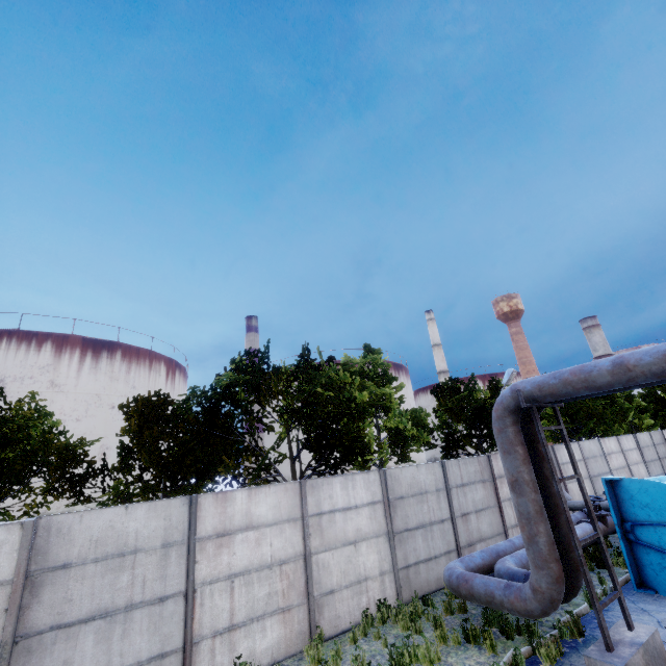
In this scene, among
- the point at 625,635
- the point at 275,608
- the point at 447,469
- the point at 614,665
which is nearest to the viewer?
the point at 614,665

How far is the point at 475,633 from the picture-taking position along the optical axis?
7676 mm

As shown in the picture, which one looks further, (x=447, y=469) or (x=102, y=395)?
(x=102, y=395)

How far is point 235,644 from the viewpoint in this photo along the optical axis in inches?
288

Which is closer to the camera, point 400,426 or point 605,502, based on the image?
point 605,502

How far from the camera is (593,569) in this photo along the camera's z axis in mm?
10672

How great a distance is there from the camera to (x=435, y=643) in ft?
25.2

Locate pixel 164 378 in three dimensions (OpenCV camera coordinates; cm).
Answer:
(-3747, 1009, 7425)

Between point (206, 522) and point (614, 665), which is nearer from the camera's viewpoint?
point (614, 665)

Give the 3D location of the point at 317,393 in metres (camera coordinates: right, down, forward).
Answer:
(-0.57, 2.29, 12.50)

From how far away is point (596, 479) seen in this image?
1842 centimetres

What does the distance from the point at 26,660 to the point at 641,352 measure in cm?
1179

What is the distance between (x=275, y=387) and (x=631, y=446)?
1004 inches

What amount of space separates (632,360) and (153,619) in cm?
1034

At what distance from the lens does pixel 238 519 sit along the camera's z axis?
8.23 meters

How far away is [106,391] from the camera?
61531 millimetres

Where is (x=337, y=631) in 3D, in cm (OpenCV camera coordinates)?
(12, 763, 852)

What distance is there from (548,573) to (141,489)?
10.8 m

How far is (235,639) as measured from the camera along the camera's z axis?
734cm

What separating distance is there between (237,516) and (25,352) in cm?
6866

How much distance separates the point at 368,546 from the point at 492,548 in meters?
3.64

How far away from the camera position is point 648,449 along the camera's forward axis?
2373cm

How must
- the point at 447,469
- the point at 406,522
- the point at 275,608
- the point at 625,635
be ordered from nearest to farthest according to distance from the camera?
the point at 625,635, the point at 275,608, the point at 406,522, the point at 447,469
